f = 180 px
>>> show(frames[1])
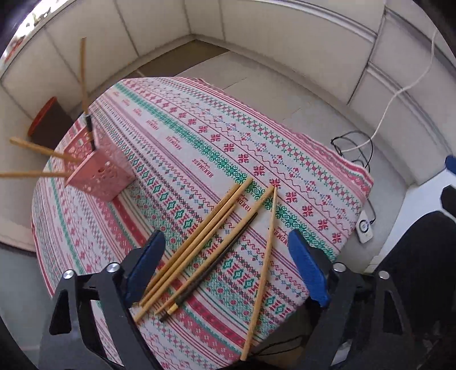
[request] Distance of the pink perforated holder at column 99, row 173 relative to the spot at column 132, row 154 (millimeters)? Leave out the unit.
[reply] 92
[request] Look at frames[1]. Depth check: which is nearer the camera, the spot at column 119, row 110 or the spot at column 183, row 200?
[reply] spot at column 183, row 200
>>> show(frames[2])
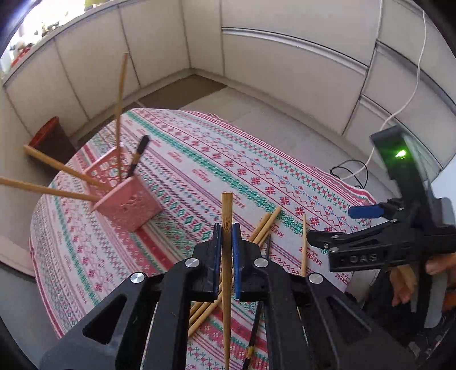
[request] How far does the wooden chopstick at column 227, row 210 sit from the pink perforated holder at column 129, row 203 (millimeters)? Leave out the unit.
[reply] 145
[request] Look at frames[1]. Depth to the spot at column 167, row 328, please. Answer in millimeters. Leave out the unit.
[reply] 165
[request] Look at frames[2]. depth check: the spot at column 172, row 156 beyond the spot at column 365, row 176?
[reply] no
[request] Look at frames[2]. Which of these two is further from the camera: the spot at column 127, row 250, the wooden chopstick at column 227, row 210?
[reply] spot at column 127, row 250
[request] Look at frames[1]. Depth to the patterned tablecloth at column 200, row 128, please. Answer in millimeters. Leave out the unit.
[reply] 275
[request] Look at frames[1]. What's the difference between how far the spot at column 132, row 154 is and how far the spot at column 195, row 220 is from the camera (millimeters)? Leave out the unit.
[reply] 52
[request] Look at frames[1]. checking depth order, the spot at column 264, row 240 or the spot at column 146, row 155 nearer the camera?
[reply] spot at column 264, row 240
